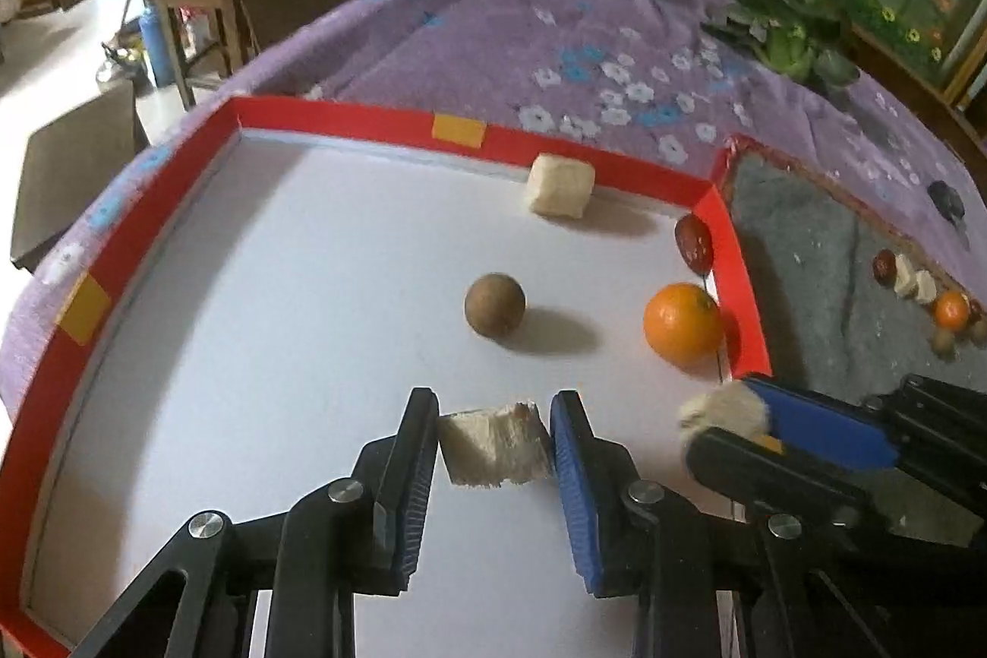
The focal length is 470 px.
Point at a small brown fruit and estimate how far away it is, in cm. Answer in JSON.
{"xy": [496, 303], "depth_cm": 15.7}
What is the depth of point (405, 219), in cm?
20.0
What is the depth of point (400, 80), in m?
0.269
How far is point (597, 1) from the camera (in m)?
0.391
